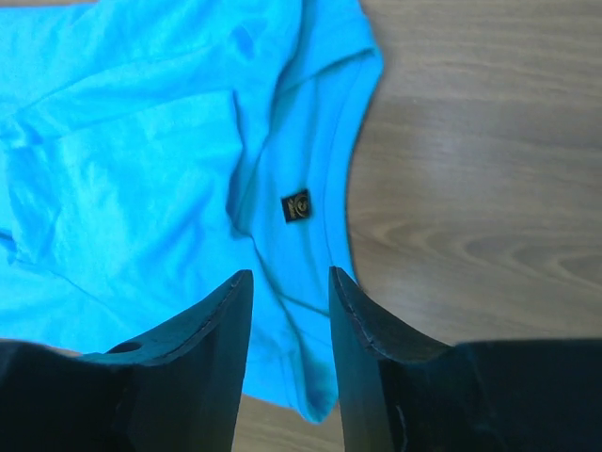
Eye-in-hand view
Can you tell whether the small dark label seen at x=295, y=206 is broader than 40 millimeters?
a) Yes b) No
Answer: b) No
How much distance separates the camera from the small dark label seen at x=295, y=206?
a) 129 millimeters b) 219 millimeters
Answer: b) 219 millimeters
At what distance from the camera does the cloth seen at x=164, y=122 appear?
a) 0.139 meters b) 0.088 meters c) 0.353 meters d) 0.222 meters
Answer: d) 0.222 meters
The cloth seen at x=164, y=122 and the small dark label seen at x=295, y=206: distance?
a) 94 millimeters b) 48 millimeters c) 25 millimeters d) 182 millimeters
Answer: a) 94 millimeters
